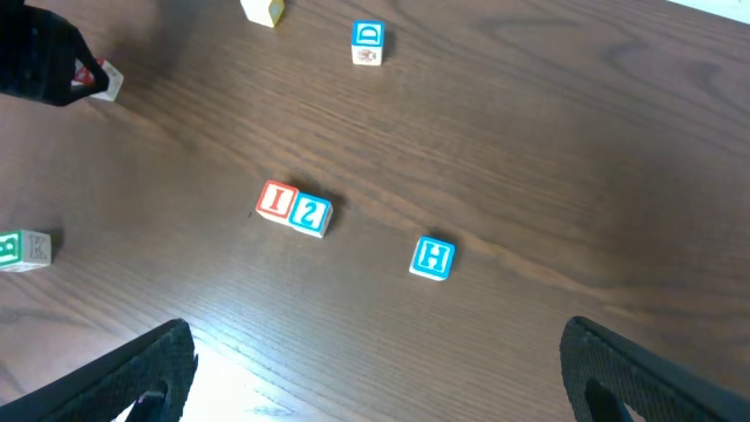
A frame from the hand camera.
The white block at x=25, y=245 is at a depth of 329 mm.
The arm's lateral step to align the jaws with the white block at x=25, y=245 is 304 mm to the left.
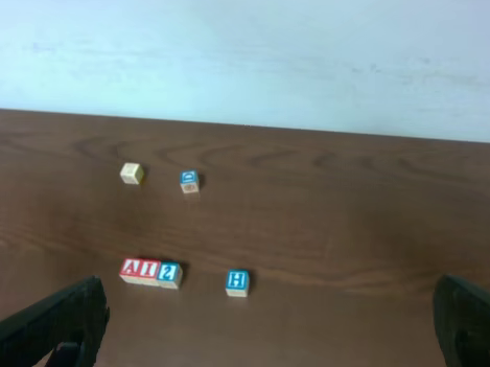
The block at x=238, y=276 is at a depth of 516 mm.
The arm's lateral step to align the jaws with the block at x=238, y=276 is 41 mm to the left.
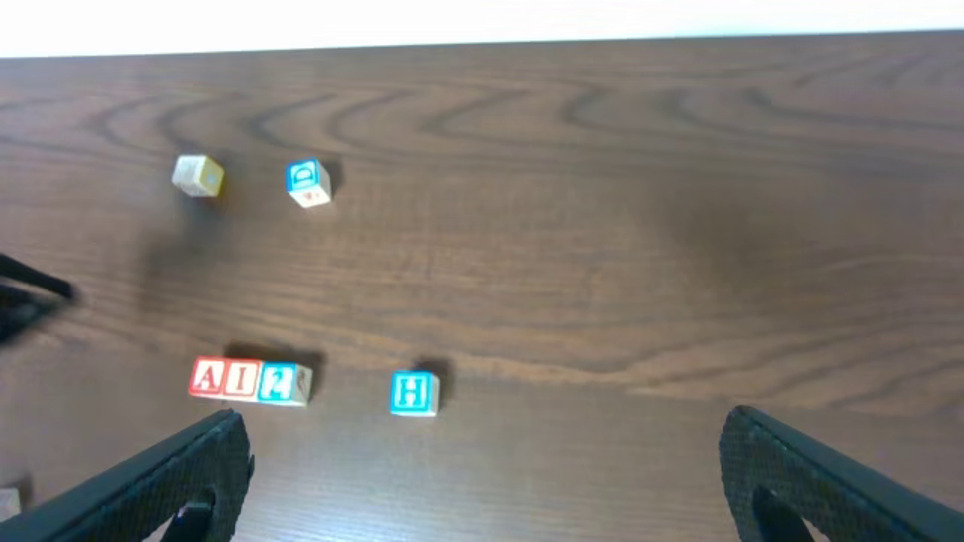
The block at x=413, y=383 is at a depth of 370 mm.
The arm's lateral step to align the jaws with the block at x=413, y=383 is 50 mm to the left.
